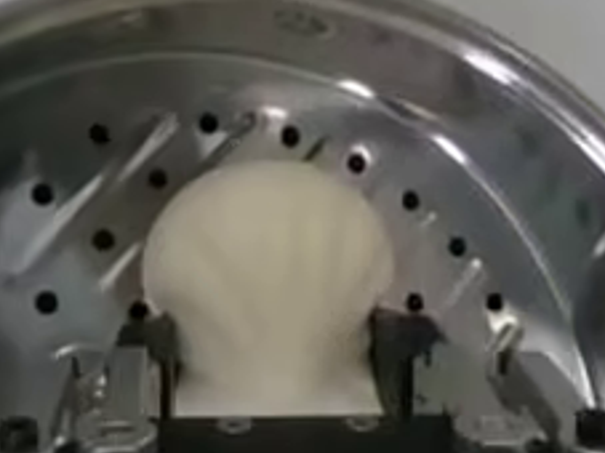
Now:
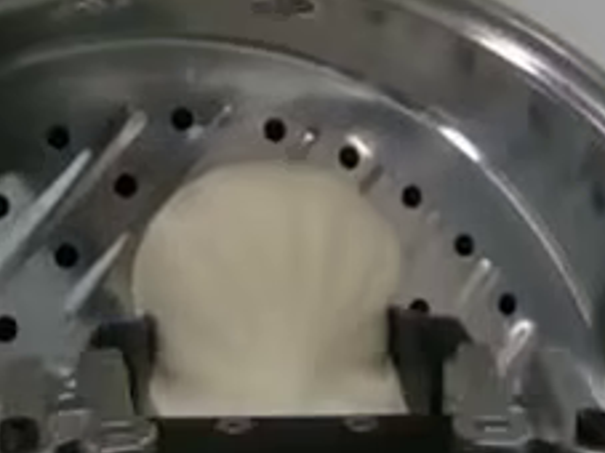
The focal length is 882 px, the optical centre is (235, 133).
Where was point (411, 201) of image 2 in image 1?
[410, 204]
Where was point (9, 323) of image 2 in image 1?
[50, 298]
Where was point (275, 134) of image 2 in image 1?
[291, 140]
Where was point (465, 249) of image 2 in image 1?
[457, 250]
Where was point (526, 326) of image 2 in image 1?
[508, 327]
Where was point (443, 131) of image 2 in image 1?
[440, 142]
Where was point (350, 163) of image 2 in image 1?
[357, 168]
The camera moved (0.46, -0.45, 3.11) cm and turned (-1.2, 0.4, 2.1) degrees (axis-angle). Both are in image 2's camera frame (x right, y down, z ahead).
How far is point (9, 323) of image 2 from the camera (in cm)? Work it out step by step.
Same point in image 1: (50, 298)
Lens distortion: small
Corrected for the turn = (50, 298) rotated by (1.2, -0.4, -2.1) degrees = (50, 286)
Shift in x = 50 − 9 = 41 px
Pixels from centre = 50 − 235 = -185 px
Depth = (focal length × move right − pixels from centre × move ahead) / shift = (882 × 0.46 − (-185) × 3.11) / 41 = (405.72 − (-575.35)) / 41 = 981.07 / 41 = 23.9 cm
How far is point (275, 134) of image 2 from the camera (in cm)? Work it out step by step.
Same point in image 1: (291, 140)
Lens distortion: small
Corrected for the turn = (291, 140) rotated by (1.2, -0.4, -2.1) degrees = (285, 120)
Shift in y = 120 − 134 = -14 px
Pixels from centre = 120 − 133 = -13 px
Depth = (focal length × move down − pixels from centre × move ahead) / shift = (882 × (-0.45) − (-13) × 3.11) / (-14) = (-396.9 − (-40.43)) / (-14) = -356.47 / (-14) = 25.5 cm
